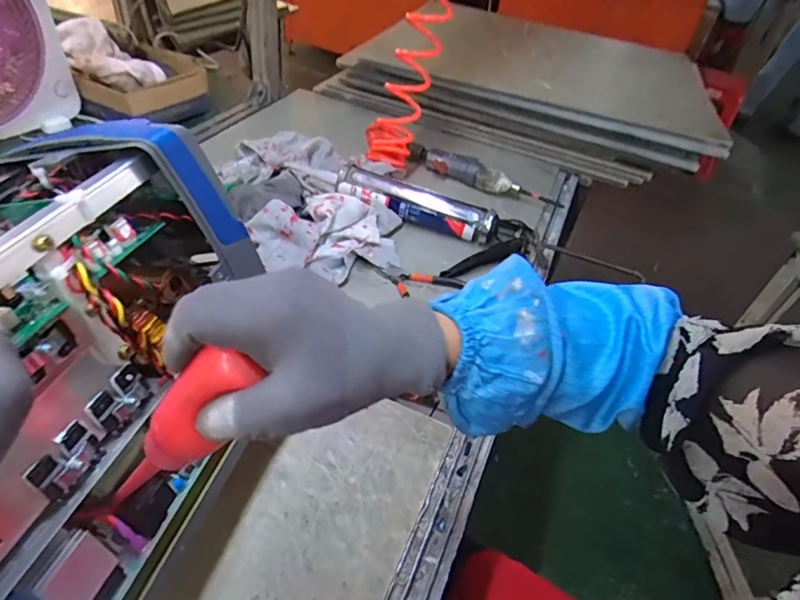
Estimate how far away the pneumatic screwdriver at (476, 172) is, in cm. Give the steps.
Edge pixels: (409, 148), (562, 206)
Actual size across the view ≈ 29.7 cm
Apparent size = √((562 − 409)² + (206 − 148)²) = 164 px
Focal length ≈ 510 px
Distance from the camera = focal length × actual size / apparent size = 510 × 29.7 / 164 = 92.4 cm
